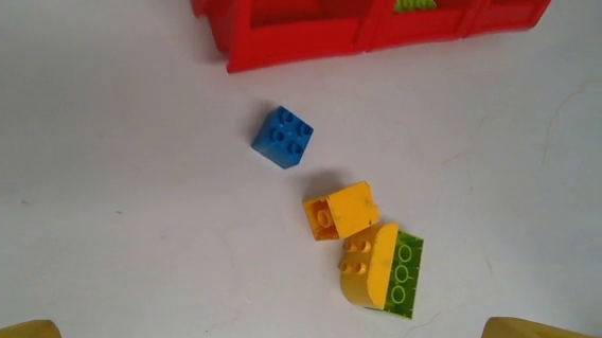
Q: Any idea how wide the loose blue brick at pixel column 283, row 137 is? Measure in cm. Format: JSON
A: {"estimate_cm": 3.6}
